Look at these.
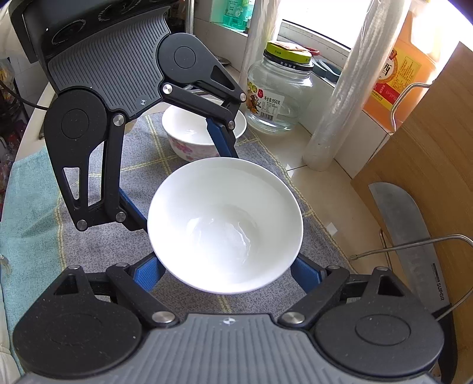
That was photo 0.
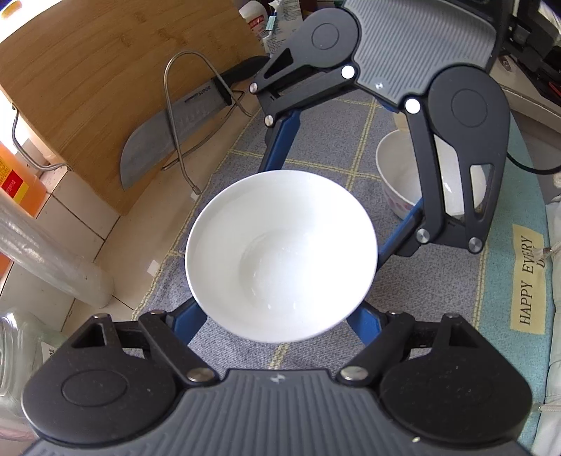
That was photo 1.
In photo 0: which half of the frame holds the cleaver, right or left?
right
